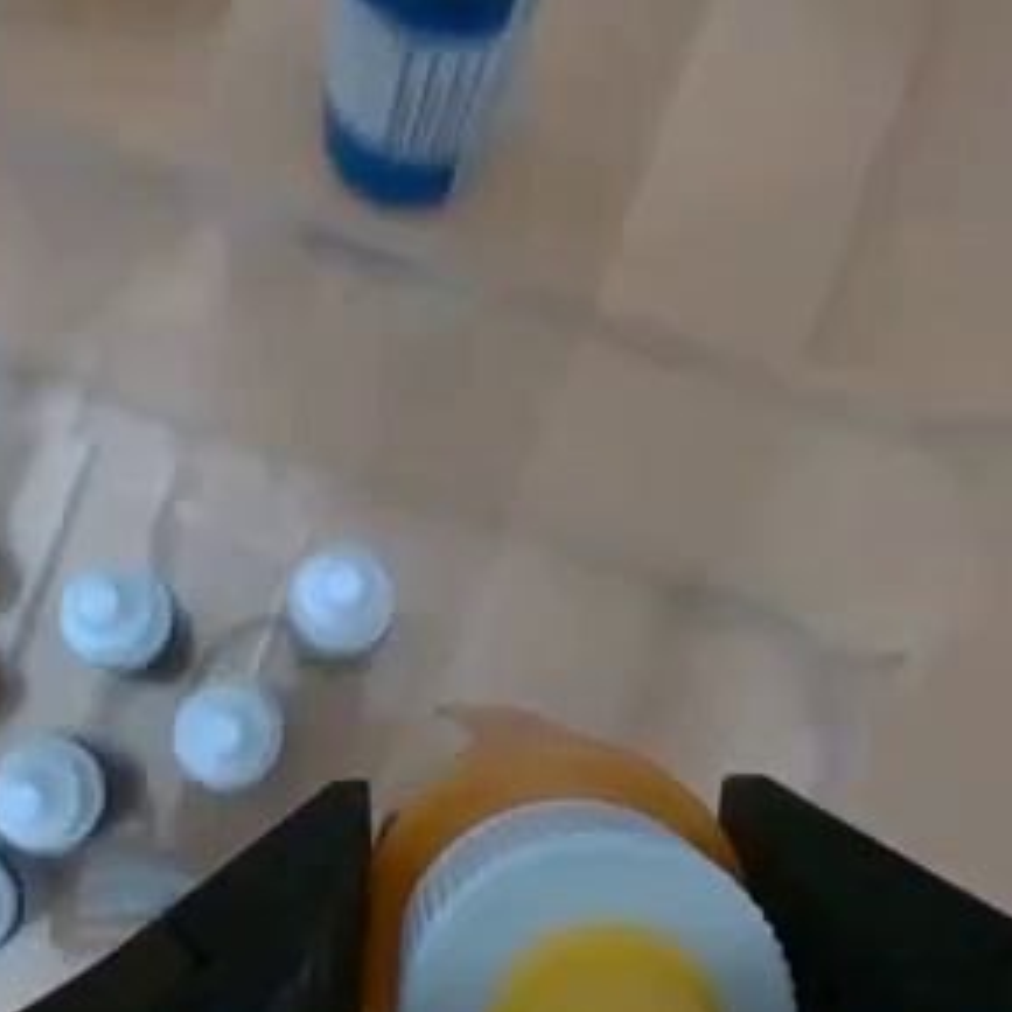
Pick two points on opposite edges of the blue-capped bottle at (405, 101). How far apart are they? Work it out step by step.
Physical size: about 3.1 cm
Opposite edges: (327, 101), (498, 101)
Size in the image = 498 - 327 = 171 px
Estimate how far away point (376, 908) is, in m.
0.090
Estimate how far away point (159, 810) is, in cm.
21.4
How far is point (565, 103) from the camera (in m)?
0.245
